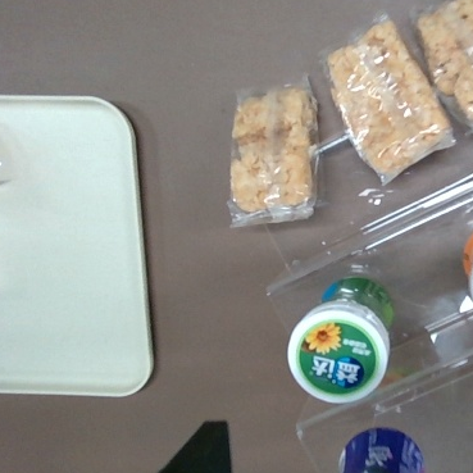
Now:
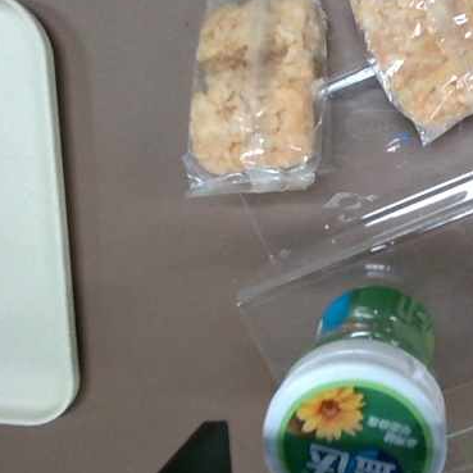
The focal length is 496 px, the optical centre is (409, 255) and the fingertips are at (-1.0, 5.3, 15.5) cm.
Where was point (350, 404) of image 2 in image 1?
[333, 332]
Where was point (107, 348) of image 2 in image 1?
[172, 339]
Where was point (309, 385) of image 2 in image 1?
[311, 323]
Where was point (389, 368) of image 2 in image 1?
[353, 313]
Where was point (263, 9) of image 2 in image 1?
[274, 102]
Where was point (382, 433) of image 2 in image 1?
[351, 348]
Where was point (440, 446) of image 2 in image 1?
[383, 355]
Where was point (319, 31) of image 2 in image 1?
[312, 113]
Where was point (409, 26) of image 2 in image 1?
[370, 108]
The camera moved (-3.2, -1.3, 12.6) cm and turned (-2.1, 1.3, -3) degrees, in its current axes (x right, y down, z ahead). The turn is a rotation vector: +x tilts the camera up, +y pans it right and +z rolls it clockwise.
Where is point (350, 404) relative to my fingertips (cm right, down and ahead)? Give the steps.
In image 1: (333, 332)
Lens distortion: small
With the camera's turn undone = (333, 332) rotated by (2.1, -1.3, 3) degrees = (318, 309)
Shift in y = 309 - 404 = -95 px
Pixels from centre = 309 - 255 = 54 px
Depth = (focal length × move down - pixels from centre × move ahead) / shift = (496 × (-1.3) - 54 × 12.6) / (-95) = (-644.8 - 680.4) / (-95) = -1325.2 / (-95) = 13.9 cm
Right of the camera = (x - centre x) × depth / focal length = (350 - 409) × 13.9 / 496 = -1.7 cm
Down from the camera = (y - centre y) × depth / focal length = (404 - 255) × 13.9 / 496 = 4.2 cm
From the fingertips = (right, down, depth) - fingertips = (-1.7, 4.2, 13.9) - (-1.0, 5.3, 15.5) = (-0.7, -1.1, -1.6) cm
Between the fingers? maybe
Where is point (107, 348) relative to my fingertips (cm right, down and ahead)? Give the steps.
In image 1: (172, 339)
Lens distortion: small
With the camera's turn undone = (172, 339) rotated by (2.1, -1.3, 3) degrees = (156, 308)
Shift in x = 156 - 107 = 49 px
Pixels from centre = 156 - 409 = -253 px
Depth = (focal length × move right - pixels from centre × move ahead) / shift = (496 × (-3.2) - (-253) × 12.6) / 49 = (-1587.2 - (-3187.8)) / 49 = 1600.6 / 49 = 32.7 cm
Right of the camera ≈ -20.2 cm
Down from the camera ≈ 6.2 cm
From the fingertips = (right, down, depth) - fingertips = (-20.2, 6.2, 32.7) - (-1.0, 5.3, 15.5) = (-19.2, 0.9, 17.2) cm
Between the fingers? no
